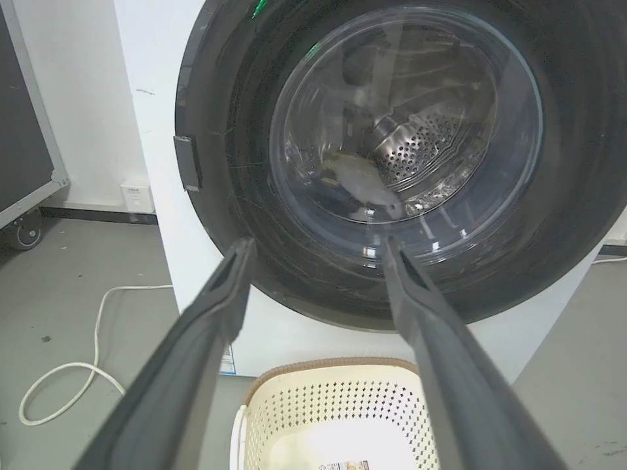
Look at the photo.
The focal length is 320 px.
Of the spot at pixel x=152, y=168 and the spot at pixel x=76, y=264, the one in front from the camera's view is the spot at pixel x=152, y=168.
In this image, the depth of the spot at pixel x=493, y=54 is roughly 31.8 centimetres.
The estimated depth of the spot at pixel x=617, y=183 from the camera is 31.3 centimetres.
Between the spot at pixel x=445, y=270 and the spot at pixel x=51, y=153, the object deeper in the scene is the spot at pixel x=51, y=153.
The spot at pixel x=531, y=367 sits 68.9 centimetres from the camera.
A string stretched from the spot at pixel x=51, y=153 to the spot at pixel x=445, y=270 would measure 118.4 centimetres.
